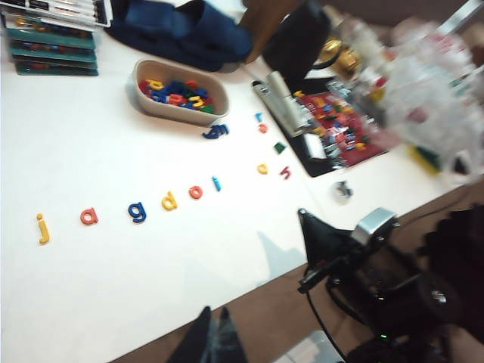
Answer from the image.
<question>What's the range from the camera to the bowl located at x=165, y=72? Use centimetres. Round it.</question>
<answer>Around 68cm.</answer>
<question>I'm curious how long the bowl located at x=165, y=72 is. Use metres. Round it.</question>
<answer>0.18m, roughly.</answer>
